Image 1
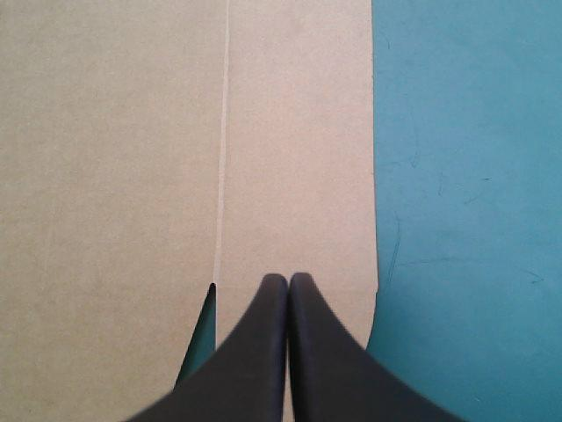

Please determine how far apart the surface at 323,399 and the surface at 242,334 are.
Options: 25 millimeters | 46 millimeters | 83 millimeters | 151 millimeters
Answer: 25 millimeters
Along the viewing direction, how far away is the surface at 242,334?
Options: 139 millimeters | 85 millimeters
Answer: 85 millimeters
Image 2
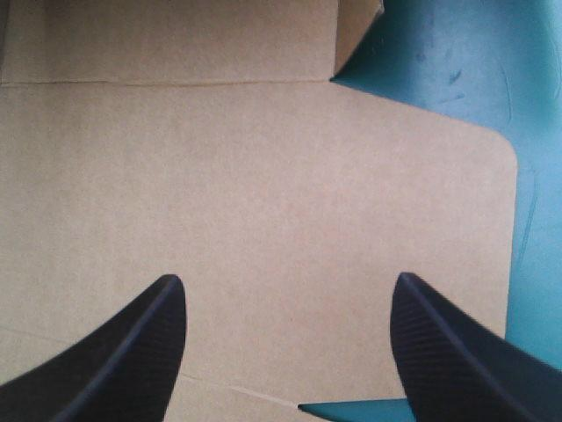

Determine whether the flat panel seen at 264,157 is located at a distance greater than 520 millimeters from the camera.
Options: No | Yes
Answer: No
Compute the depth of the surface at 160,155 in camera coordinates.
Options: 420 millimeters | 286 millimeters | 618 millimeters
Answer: 286 millimeters
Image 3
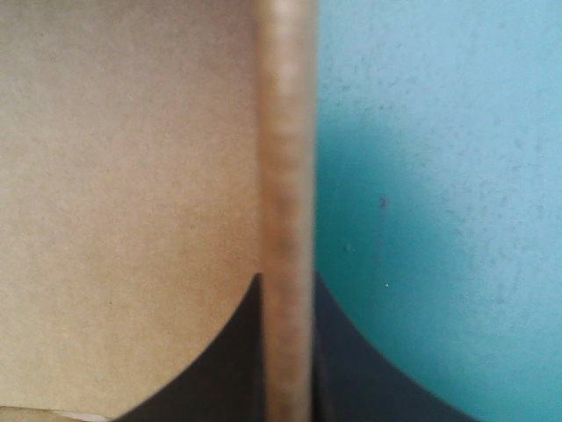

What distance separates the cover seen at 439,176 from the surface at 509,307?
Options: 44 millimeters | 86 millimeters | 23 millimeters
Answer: 86 millimeters
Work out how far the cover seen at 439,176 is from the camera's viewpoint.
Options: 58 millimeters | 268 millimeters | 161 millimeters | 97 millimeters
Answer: 268 millimeters
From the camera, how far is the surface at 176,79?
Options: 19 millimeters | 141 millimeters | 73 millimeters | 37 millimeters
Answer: 141 millimeters
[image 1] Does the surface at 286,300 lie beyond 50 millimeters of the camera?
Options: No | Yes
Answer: Yes
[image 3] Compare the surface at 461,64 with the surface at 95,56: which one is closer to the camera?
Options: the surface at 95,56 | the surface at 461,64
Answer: the surface at 95,56
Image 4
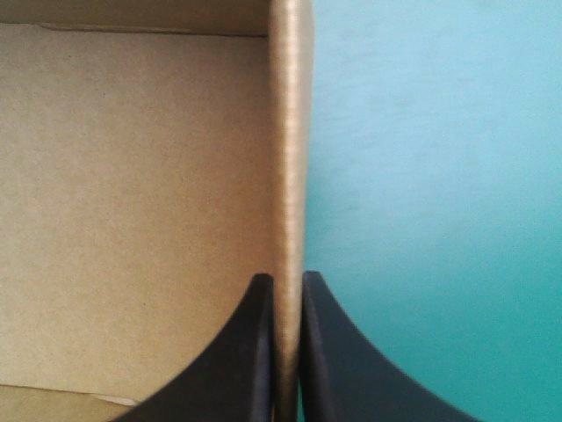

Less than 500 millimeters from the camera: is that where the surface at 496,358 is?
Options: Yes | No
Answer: Yes
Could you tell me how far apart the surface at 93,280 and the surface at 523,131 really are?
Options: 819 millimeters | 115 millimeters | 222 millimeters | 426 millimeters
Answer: 222 millimeters
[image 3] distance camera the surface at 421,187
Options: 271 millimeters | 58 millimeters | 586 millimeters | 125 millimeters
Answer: 271 millimeters
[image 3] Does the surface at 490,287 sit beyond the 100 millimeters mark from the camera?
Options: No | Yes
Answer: Yes
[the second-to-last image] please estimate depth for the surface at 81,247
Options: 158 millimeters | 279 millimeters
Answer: 158 millimeters
